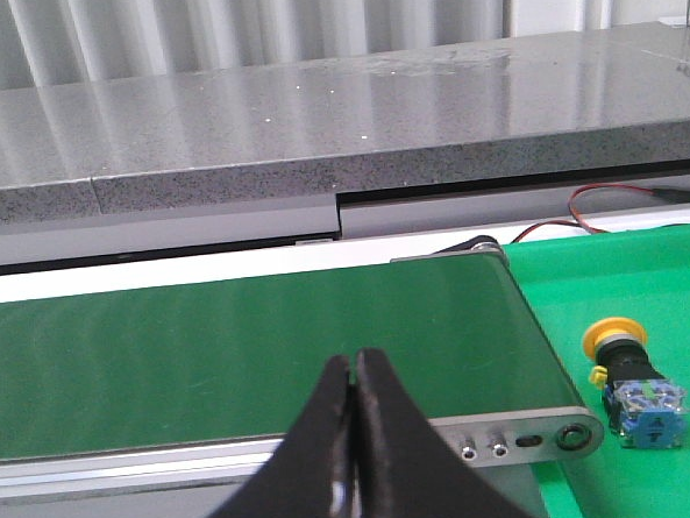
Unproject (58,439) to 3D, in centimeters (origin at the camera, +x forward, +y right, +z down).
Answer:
(27.1, -13.2, 8.3)

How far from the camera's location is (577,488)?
0.276m

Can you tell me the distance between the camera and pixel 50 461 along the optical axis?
26.1 centimetres

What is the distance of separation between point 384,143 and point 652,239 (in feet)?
0.720

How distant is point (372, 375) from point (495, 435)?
163 mm

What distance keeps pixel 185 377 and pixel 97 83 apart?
0.801m

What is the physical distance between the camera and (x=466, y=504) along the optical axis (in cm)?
6.5

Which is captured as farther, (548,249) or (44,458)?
(548,249)

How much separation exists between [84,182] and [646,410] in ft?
1.429

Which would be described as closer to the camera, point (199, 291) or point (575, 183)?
point (199, 291)

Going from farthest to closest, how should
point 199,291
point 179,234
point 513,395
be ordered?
1. point 179,234
2. point 199,291
3. point 513,395

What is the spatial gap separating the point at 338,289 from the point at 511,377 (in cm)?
12.1

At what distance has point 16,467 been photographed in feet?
0.858

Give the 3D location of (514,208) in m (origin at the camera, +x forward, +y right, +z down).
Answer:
(0.514, 0.154, -0.045)

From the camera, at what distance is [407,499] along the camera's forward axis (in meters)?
0.066

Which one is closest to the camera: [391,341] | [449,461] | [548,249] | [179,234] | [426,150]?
[449,461]

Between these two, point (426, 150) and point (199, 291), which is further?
point (426, 150)

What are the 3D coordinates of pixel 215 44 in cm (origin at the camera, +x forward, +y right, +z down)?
(91.7, -20.8, -34.5)

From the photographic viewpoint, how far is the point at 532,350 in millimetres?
275

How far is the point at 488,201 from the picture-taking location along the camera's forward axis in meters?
0.508

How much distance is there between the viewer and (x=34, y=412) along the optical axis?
0.947 ft

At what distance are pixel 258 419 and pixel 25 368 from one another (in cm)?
14.7

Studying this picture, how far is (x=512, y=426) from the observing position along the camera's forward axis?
0.242m
